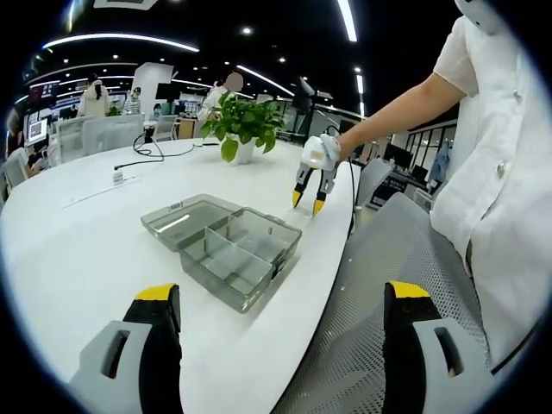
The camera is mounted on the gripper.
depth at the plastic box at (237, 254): 23.4 centimetres
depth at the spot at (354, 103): 479.6 centimetres
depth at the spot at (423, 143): 411.9 centimetres
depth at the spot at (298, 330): 18.3 centimetres
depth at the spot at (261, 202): 48.3 centimetres
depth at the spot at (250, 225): 34.0 centimetres
